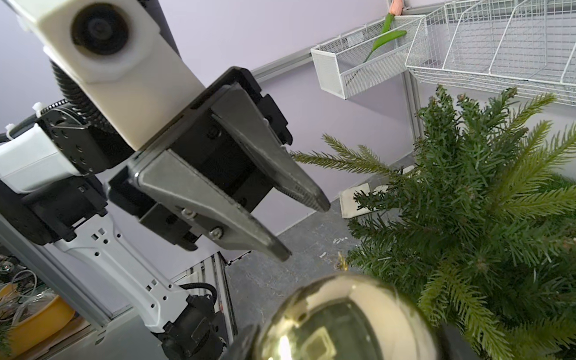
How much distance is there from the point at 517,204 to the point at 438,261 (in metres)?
0.08

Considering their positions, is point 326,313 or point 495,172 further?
point 495,172

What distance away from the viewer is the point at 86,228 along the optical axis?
0.47 m

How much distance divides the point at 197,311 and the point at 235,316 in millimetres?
160

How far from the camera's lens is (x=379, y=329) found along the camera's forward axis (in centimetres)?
7.0

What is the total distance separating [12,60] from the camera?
0.66 metres

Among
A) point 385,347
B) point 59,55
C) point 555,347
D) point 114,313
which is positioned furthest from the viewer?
point 114,313

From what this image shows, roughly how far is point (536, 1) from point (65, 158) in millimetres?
674

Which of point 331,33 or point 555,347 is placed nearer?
point 555,347

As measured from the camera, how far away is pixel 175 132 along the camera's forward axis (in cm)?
16.9

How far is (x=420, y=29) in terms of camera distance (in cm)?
69.2

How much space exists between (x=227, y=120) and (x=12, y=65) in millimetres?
695

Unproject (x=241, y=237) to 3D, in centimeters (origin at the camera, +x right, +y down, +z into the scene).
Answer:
(-2.2, 2.9, 16.7)

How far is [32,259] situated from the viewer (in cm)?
73.7

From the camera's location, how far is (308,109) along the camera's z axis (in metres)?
0.83

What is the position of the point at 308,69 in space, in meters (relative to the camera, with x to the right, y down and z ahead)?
(0.061, -0.276, 0.795)

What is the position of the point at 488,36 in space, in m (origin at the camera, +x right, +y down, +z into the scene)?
(0.413, -0.277, 0.542)

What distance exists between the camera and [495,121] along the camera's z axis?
0.21 metres

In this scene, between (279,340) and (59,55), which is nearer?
(279,340)

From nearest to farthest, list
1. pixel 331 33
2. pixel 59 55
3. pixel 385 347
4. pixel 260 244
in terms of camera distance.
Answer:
1. pixel 385 347
2. pixel 59 55
3. pixel 260 244
4. pixel 331 33

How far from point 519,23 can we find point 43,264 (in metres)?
1.06

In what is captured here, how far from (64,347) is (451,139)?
3.240 ft

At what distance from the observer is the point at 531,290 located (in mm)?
217
